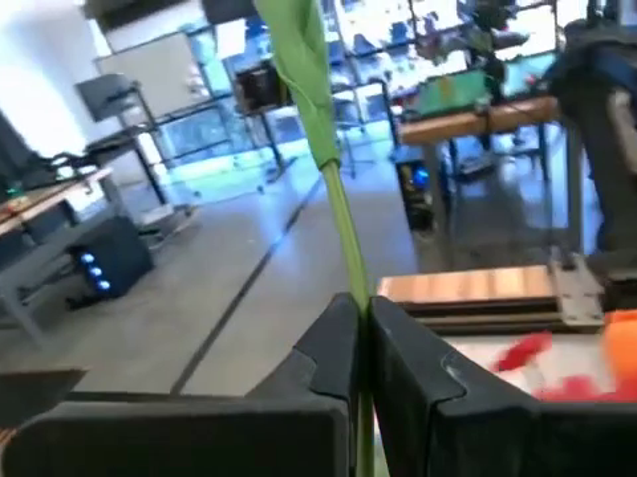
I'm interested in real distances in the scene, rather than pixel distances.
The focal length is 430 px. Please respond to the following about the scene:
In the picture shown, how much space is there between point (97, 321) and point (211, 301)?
80.9 cm

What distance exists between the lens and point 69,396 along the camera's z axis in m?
2.17

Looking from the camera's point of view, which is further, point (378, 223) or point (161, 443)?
point (378, 223)

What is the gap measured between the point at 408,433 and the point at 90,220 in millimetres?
3562

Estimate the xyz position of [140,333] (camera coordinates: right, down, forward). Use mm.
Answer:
(-1065, 567, 2562)

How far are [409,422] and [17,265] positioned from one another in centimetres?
315.7

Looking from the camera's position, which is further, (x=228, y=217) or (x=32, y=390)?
(x=228, y=217)

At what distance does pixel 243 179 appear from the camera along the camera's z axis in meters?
4.62

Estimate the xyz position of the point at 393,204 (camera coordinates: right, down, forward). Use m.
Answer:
(0.556, -0.250, 3.183)

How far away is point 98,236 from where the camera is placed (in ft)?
9.76

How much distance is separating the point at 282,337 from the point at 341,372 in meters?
2.16

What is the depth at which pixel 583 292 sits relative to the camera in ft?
2.23

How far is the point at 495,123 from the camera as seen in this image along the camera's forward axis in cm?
185.8

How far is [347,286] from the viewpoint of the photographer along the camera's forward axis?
7.910ft

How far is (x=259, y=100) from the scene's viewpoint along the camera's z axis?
4198mm

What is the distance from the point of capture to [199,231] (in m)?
3.79

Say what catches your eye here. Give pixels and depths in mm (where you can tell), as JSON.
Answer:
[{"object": "long leaf", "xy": [297, 53], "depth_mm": 110}, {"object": "green stem", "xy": [352, 257]}]

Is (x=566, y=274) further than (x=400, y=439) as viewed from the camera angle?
Yes
